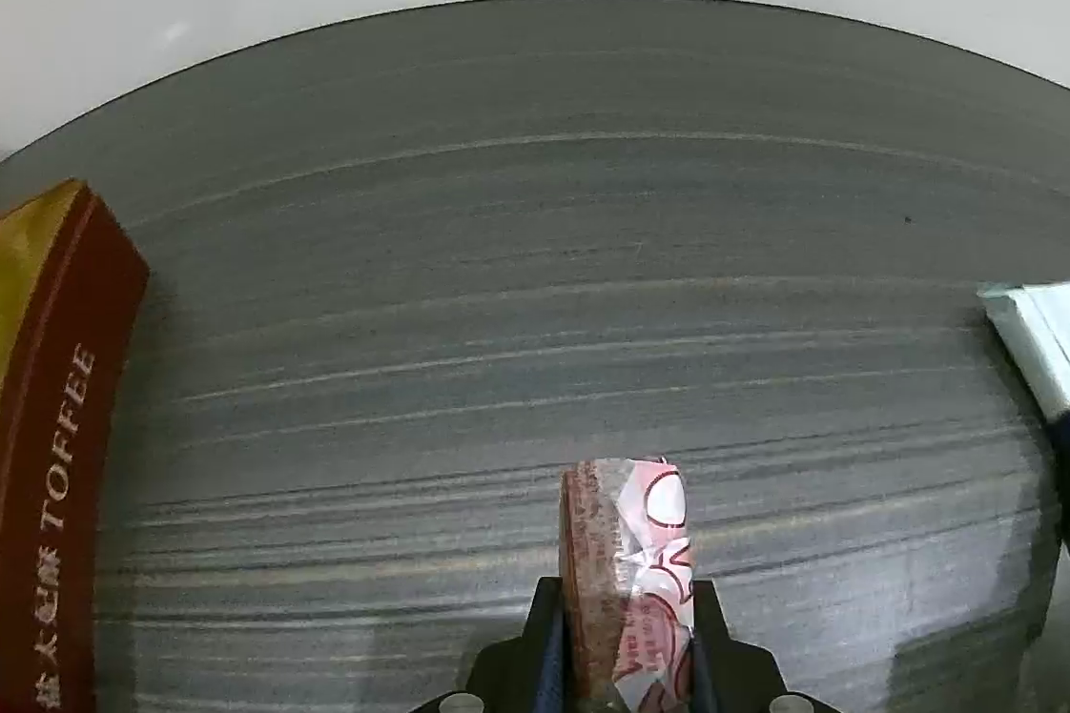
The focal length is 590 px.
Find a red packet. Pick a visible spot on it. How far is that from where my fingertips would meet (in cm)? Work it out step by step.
Where the fingertips would meet: at (619, 595), depth ~ 13.1 cm
Red packet: at (627, 565), depth ~ 9.7 cm
Forward = object depth - fingertip depth = 9.7 - 13.1 = -3.4 cm
Right of the fingertips ~ 0.1 cm
Down from the fingertips ~ -1.4 cm
Straight-line distance = sqrt(forward**2 + right**2 + down**2) = sqrt((-3.4)**2 + 0.1**2 + (-1.4)**2) = 3.7 cm
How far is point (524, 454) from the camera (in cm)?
14.0
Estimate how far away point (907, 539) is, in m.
0.14
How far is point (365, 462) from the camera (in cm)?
13.5
